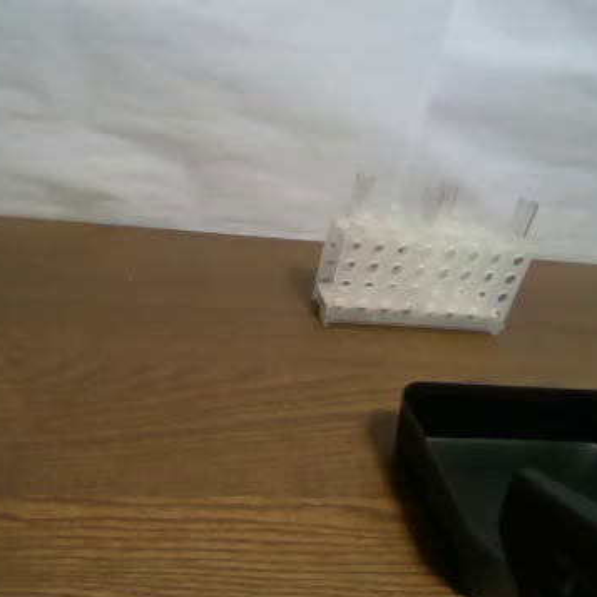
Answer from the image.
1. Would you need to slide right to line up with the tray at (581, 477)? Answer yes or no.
Yes.
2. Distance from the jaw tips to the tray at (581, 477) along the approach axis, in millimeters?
207 millimeters.
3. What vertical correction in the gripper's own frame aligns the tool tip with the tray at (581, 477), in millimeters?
192 millimeters down.
